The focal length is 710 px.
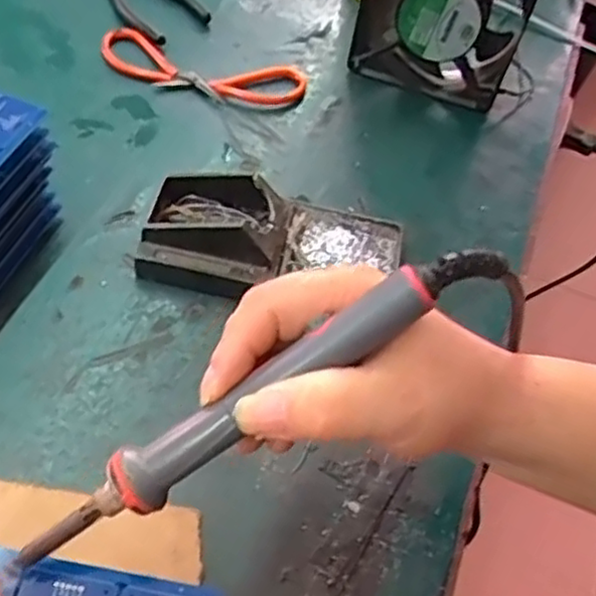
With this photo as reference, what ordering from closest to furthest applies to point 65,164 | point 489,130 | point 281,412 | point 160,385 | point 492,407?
1. point 281,412
2. point 492,407
3. point 160,385
4. point 65,164
5. point 489,130

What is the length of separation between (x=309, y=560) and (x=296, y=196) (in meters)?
0.26

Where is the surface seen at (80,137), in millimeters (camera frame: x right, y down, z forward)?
(-159, -116, 517)

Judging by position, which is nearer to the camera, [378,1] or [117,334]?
[117,334]

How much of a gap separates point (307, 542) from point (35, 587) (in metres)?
0.13

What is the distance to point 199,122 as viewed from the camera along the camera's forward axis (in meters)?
0.54

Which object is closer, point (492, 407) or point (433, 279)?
point (433, 279)

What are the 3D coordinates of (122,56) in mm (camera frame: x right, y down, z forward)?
(-143, -195, 583)

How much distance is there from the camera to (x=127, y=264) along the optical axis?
44.4 cm

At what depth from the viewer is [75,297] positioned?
424mm

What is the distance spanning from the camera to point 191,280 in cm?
43.4

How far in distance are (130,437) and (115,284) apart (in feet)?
0.34

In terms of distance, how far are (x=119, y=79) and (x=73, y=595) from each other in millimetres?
408

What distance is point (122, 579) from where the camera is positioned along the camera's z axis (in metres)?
0.29

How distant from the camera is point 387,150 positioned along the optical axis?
53.8 centimetres

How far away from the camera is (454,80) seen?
22.87 inches

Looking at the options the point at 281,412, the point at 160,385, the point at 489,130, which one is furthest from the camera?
the point at 489,130

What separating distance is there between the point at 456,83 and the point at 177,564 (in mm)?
426

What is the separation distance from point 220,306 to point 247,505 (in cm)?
12.8

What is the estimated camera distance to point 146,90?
0.56 metres

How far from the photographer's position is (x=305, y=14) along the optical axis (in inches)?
25.57

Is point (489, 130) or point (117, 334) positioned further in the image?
point (489, 130)

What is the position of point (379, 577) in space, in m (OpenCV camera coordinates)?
(0.039, 0.137, 0.344)
